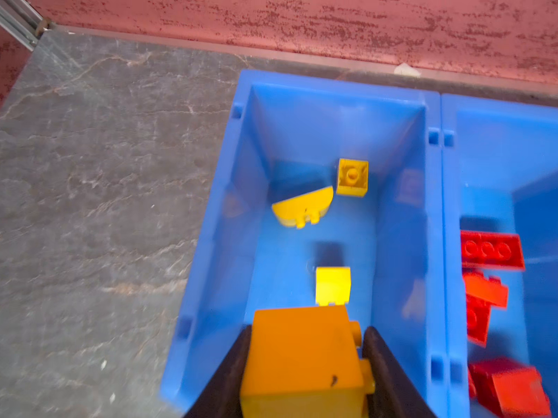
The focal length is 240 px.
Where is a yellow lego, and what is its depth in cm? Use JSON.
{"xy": [307, 376], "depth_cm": 7.3}
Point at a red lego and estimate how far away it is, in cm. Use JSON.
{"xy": [490, 250], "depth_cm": 23.2}
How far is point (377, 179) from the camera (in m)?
0.27
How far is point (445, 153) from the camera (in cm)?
16.2
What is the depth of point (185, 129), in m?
0.30
